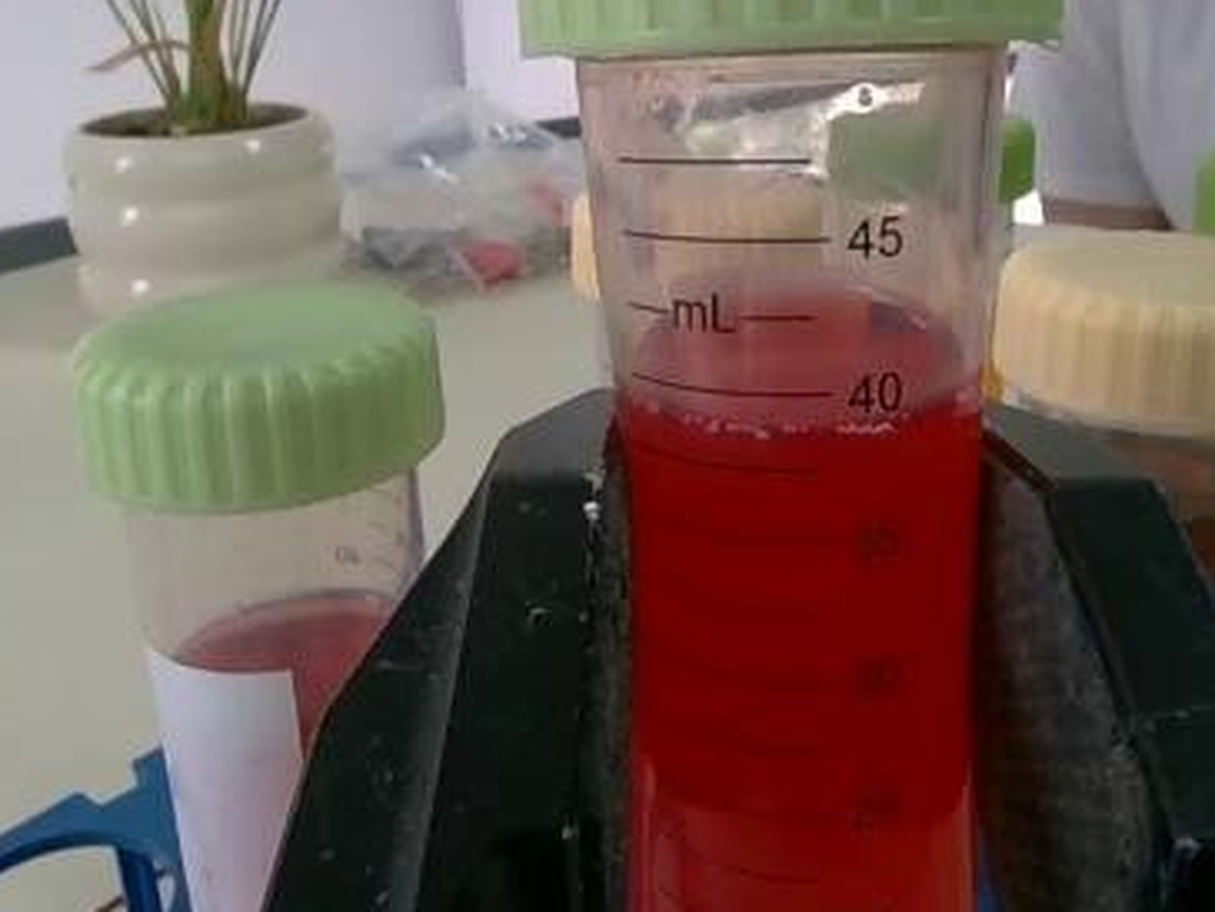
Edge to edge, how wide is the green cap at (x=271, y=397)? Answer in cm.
3
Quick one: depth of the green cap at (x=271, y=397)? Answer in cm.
12
